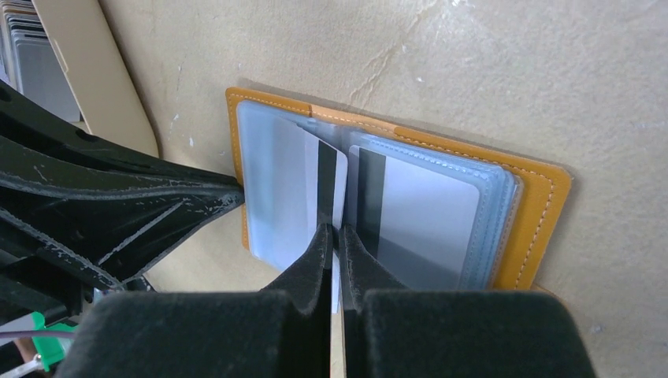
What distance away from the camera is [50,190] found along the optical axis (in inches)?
5.09

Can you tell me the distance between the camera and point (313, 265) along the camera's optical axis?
0.312ft

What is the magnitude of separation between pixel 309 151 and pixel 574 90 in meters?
0.099

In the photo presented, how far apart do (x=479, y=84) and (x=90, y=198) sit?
6.15 inches

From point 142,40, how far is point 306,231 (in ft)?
0.614

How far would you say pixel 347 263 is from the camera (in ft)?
0.321

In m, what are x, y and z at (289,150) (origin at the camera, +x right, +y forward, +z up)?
(-0.024, 0.162, 0.021)

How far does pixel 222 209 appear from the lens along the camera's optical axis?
0.196 metres

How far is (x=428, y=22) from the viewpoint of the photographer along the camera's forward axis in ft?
0.363

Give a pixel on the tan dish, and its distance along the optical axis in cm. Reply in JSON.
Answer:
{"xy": [86, 71], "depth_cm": 23.3}

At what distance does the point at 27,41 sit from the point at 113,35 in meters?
0.052

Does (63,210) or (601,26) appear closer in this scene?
(601,26)

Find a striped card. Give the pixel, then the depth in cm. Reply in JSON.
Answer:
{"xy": [303, 185], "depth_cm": 16.0}

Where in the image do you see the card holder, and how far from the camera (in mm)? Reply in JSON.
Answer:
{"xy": [536, 213], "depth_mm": 104}

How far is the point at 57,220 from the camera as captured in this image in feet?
0.473

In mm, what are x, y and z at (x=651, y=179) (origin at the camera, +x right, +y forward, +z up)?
(80, 87, 4)

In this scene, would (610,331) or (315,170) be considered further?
(315,170)

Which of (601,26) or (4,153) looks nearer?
(601,26)

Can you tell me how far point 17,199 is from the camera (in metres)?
0.130

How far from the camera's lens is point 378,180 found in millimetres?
132
